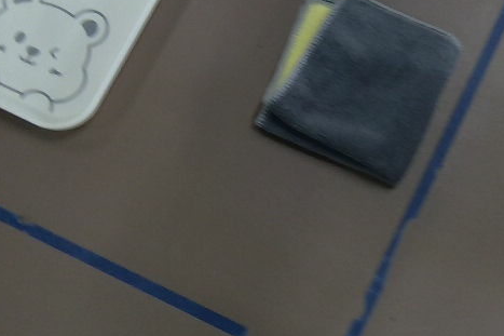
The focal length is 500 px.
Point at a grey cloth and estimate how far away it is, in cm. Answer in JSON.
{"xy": [355, 105], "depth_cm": 37.7}
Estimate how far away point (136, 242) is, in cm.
37.6
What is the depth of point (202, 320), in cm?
36.7
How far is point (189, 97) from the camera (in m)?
0.39
